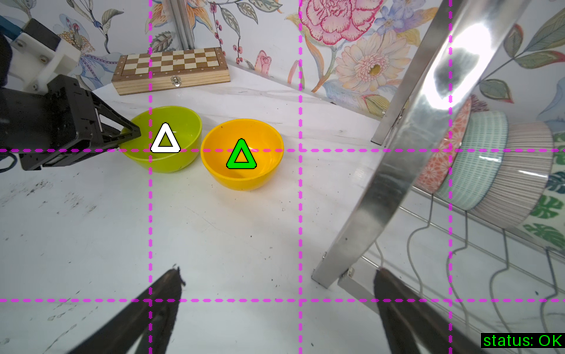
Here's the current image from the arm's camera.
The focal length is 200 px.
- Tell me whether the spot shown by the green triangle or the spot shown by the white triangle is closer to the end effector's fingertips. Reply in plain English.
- I'd say the spot shown by the green triangle.
